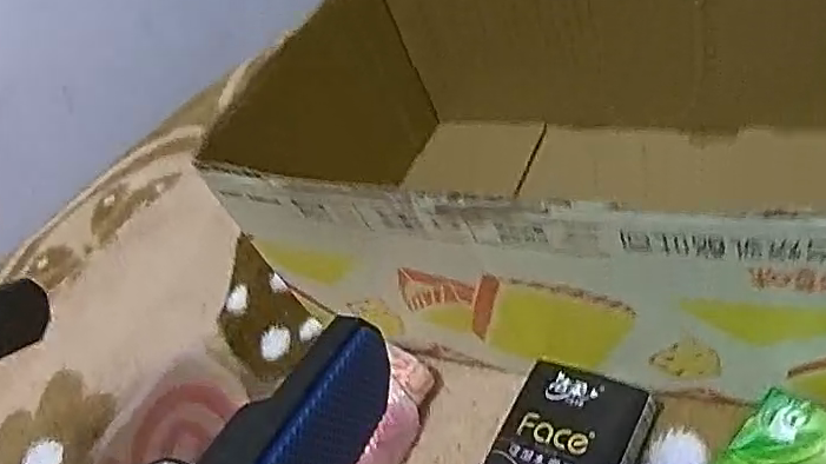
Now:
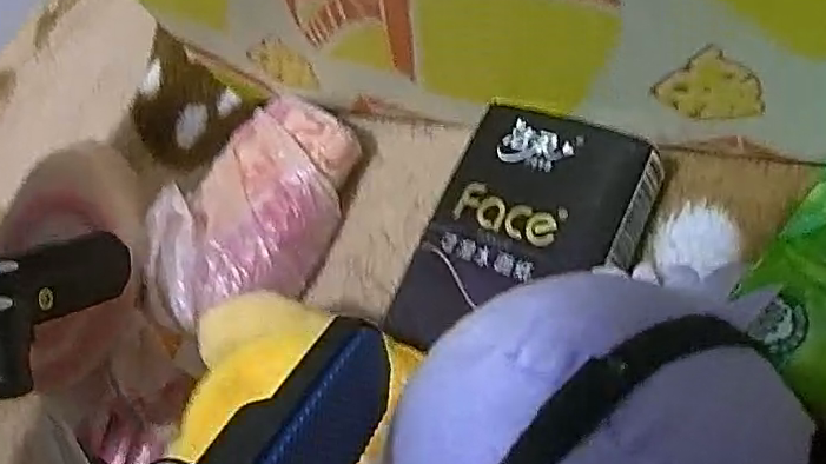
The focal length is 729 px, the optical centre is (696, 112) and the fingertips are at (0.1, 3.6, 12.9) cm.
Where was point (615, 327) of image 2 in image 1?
out of view
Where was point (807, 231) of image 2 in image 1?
[744, 445]
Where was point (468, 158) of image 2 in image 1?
[524, 395]
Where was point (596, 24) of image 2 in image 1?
[619, 322]
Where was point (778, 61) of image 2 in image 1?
[729, 345]
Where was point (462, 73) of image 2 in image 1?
[519, 340]
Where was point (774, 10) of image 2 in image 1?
[726, 320]
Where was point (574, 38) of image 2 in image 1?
[602, 328]
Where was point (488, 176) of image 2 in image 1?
[540, 408]
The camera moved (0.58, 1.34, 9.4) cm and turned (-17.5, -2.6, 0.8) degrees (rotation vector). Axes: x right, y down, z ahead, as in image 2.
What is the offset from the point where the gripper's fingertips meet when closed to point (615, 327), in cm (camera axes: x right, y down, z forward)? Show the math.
Same point in image 1: out of view, so can't triangulate
Depth ≈ 9.6 cm
Right of the camera = (x − centre x) × depth ÷ focal length = (615 − 696) × 9.6 ÷ 729 = -1.1 cm
Down from the camera = (y − centre y) × depth ÷ focal length = (327 − 112) × 9.6 ÷ 729 = 2.8 cm
From the fingertips = (right, down, depth) − fingertips = (-1.1, 2.8, 9.6) − (0.1, 3.6, 12.9) = (-1.2, -0.8, -3.3) cm
Would closing now pinch that exact spot? maybe
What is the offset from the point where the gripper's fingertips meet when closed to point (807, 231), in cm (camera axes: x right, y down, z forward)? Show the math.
Same point in image 1: (744, 445)
Lens distortion: too large to triangulate
Depth ≈ 13.3 cm
Right of the camera = (x − centre x) × depth ÷ focal length = (807 − 696) × 13.3 ÷ 729 = 2.0 cm
Down from the camera = (y − centre y) × depth ÷ focal length = (231 − 112) × 13.3 ÷ 729 = 2.2 cm
From the fingertips = (right, down, depth) − fingertips = (2.0, 2.2, 13.3) − (0.1, 3.6, 12.9) = (1.9, -1.4, 0.4) cm
Would closing now pinch that exact spot? maybe
